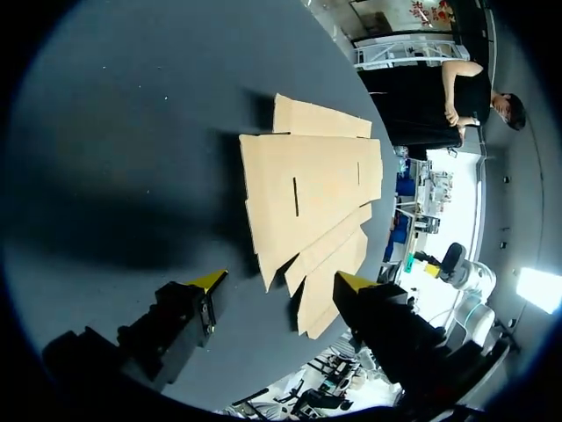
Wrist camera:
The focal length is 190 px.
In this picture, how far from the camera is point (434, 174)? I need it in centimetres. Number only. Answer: 347.9
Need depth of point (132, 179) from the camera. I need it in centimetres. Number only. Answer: 8.8
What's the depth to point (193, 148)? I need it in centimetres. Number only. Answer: 11.8
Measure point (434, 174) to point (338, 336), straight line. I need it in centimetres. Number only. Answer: 491.1
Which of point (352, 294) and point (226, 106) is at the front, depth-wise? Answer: point (352, 294)
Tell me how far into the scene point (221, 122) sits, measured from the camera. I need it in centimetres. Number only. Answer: 13.0
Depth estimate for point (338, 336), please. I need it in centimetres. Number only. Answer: 43.9
